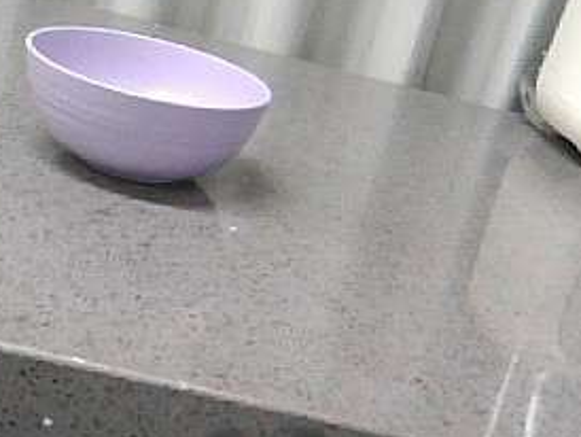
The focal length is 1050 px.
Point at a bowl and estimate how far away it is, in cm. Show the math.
Pixel: (149, 109)
Endpoints: (29, 84), (253, 132)
Apparent size = √((253 - 29)² + (132 - 84)²) = 229 px
Actual size ≈ 12.0 cm
Distance from the camera = focal length × actual size / apparent size = 1050 × 12.0 / 229 = 55.0 cm
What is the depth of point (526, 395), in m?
0.462
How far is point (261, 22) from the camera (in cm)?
100.4
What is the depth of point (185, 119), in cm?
53.1
